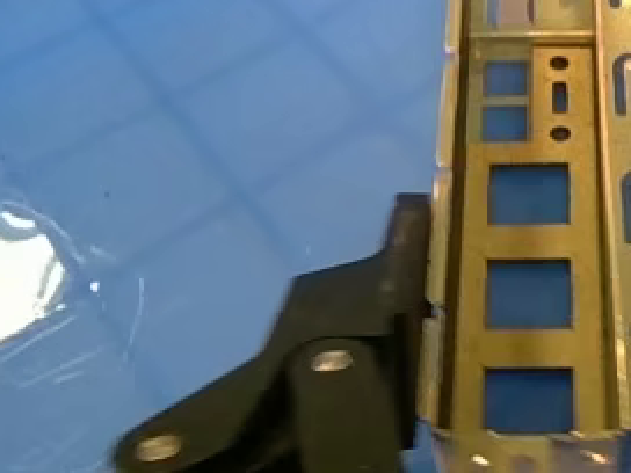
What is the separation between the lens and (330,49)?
0.710ft

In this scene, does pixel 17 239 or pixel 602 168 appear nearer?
pixel 602 168

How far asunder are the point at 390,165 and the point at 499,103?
2.4cm

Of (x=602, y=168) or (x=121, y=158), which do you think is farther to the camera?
(x=121, y=158)

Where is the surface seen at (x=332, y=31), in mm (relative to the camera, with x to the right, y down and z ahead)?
(4, -44, 220)

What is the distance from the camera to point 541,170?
0.183m

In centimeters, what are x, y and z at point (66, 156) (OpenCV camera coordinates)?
(-4.8, -1.6, 21.4)

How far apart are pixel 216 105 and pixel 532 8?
67 mm

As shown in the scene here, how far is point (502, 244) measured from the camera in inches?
6.82

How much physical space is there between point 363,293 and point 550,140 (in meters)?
0.066

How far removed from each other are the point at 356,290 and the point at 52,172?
98 millimetres

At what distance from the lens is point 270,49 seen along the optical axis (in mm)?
220

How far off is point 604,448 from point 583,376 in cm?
1.9

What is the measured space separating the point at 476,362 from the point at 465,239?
2.4cm

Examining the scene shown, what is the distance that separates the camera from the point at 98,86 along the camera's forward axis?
0.224 metres

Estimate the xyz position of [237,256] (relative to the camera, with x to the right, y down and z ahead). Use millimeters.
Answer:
(-13, 4, 193)

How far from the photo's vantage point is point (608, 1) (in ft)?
0.569

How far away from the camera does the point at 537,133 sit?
0.185 metres

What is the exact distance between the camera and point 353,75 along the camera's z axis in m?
0.211

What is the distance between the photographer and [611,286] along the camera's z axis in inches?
5.93
